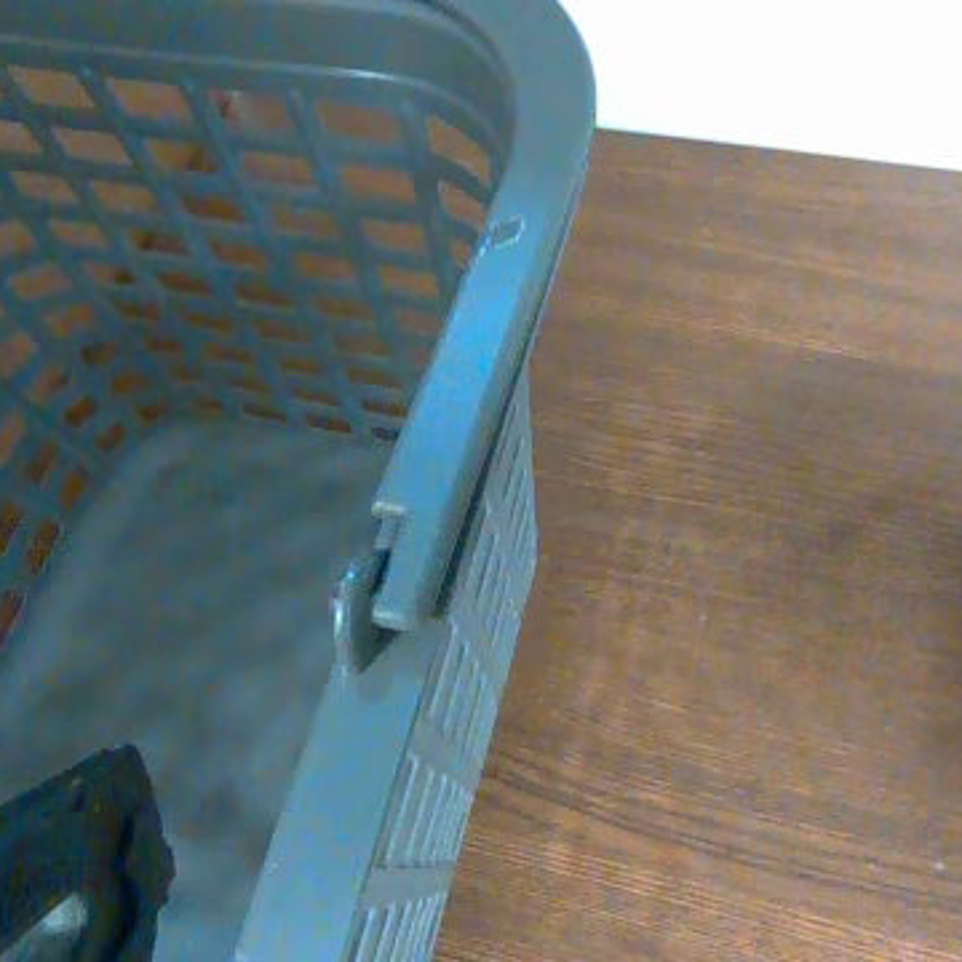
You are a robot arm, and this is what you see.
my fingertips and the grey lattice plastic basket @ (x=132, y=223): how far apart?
Looks like 33.1 centimeters.
